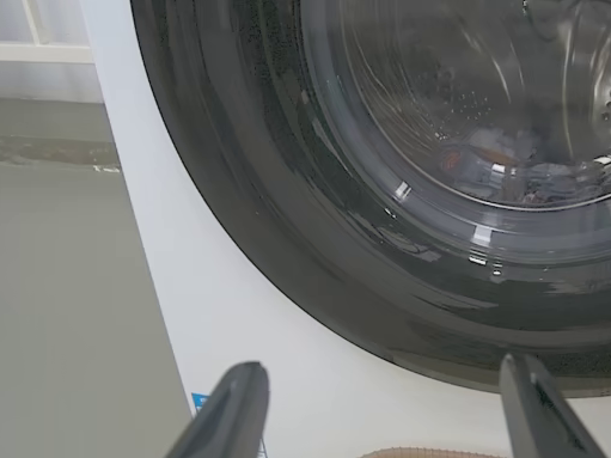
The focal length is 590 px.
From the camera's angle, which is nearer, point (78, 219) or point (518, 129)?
point (518, 129)

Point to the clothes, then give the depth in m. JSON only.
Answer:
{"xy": [529, 177], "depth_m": 0.373}

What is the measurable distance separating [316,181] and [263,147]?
0.038 m

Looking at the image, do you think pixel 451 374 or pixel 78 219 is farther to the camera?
pixel 78 219

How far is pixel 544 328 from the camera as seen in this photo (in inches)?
14.12

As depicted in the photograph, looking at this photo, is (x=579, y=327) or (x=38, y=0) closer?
(x=579, y=327)

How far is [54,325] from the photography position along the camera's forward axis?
0.876 metres

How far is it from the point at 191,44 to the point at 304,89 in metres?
0.068

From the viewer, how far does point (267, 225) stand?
385 mm

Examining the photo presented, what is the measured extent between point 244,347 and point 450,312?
19.2 cm

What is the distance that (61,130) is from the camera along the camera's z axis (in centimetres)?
121.9

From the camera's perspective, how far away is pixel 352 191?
38.5 cm

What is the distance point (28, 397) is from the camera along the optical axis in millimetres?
758

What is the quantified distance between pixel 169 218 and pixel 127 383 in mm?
395

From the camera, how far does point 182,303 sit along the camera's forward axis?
49.2 centimetres

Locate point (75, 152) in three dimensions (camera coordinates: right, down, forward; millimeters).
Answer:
(-446, -147, 1242)

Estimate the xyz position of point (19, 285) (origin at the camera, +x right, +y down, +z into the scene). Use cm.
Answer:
(-44.0, 9.0, 97.7)

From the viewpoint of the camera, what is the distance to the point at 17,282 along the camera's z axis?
0.984 m
